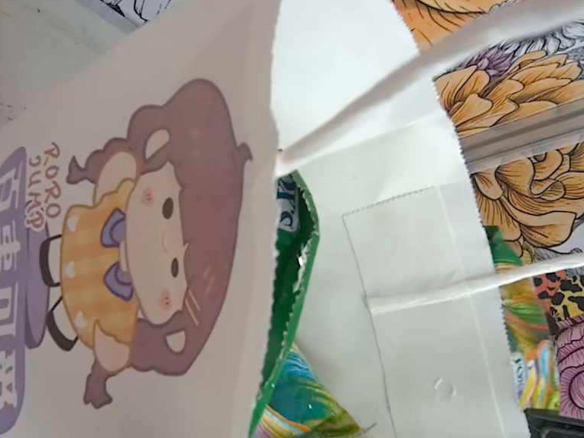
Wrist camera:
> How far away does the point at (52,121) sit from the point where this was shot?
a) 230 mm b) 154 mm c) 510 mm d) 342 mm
b)
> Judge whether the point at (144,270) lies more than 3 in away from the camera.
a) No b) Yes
b)
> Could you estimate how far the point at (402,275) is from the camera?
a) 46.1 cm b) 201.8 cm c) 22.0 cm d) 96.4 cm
c)
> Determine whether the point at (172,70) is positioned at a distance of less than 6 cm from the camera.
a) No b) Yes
a)
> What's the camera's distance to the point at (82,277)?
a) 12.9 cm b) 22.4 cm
a)
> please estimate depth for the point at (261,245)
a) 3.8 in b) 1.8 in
a)
